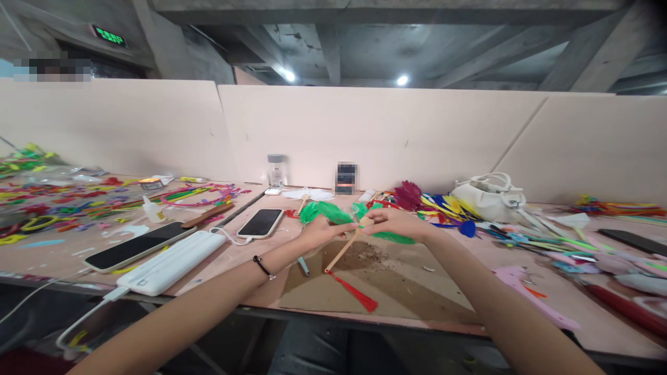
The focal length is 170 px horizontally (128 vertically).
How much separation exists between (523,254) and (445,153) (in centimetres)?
46.0

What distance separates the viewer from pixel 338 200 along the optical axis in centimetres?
64.7

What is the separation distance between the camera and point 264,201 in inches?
24.19

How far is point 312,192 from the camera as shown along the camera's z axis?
2.250 ft

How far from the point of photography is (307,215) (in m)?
0.519

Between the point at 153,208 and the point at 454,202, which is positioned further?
the point at 454,202

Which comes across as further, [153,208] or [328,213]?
[153,208]

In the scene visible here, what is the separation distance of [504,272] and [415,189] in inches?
16.15

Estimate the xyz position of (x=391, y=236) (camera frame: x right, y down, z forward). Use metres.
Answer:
(0.126, 0.124, 0.329)

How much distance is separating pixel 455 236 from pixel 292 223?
46.2cm

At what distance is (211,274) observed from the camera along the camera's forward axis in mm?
300

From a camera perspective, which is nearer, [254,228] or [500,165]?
[254,228]

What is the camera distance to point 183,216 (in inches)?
19.68

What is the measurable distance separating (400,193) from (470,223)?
25.2 cm

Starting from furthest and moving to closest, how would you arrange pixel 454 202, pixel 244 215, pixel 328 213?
pixel 454 202, pixel 244 215, pixel 328 213

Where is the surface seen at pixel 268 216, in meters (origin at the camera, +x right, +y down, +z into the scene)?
(-0.176, 0.105, 0.492)

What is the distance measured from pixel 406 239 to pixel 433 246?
0.062m

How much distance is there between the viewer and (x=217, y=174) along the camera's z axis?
0.807 m

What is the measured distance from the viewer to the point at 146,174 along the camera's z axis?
0.812 m

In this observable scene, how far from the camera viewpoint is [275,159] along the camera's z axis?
0.657m

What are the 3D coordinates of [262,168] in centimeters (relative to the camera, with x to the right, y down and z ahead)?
(-29.9, -12.5, 75.8)

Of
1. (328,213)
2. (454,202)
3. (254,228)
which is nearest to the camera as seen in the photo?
(328,213)

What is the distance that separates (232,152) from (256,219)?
46.3 cm
